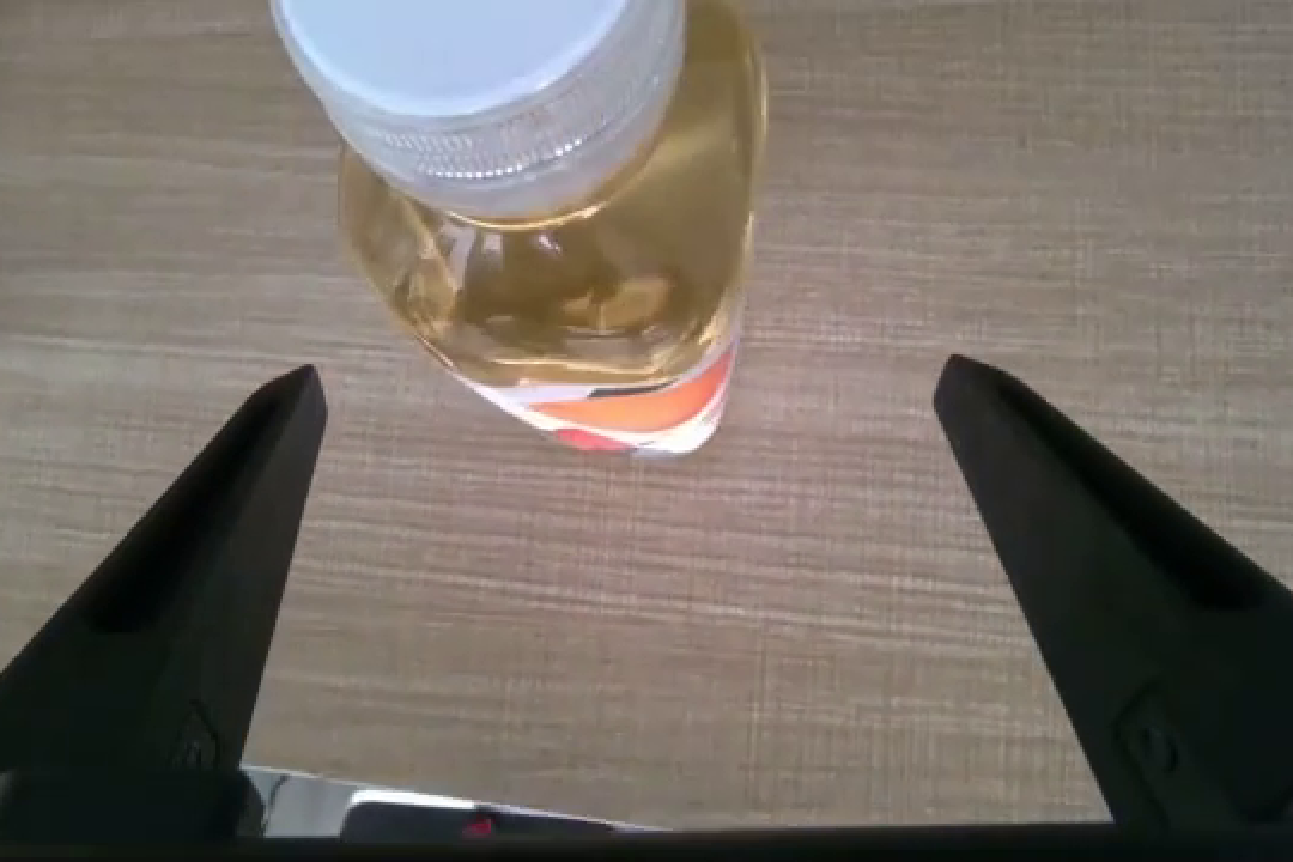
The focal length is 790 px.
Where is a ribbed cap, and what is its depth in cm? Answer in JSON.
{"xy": [496, 96], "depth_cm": 6.5}
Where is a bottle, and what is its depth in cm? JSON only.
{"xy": [549, 123], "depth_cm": 6.8}
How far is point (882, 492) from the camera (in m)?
0.23
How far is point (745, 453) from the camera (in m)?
0.23
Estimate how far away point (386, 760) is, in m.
0.24
